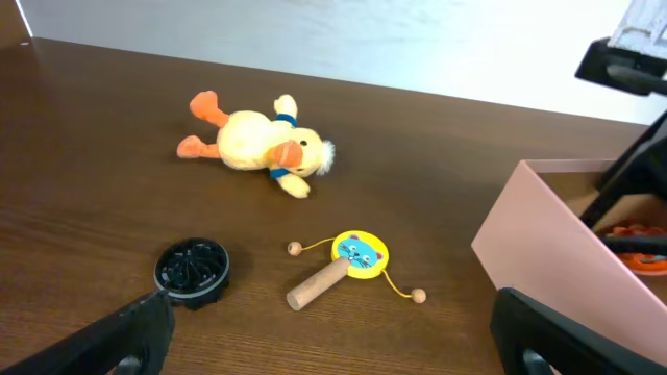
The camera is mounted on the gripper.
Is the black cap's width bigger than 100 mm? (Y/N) N.
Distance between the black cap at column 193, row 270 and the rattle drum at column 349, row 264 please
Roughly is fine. The distance from the black cap to the rattle drum is 119 mm.
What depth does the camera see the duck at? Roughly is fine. In camera coordinates, the duck has a depth of 336 mm.
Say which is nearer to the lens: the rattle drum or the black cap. From the camera's viewpoint, the closer of the rattle drum and the black cap is the black cap.
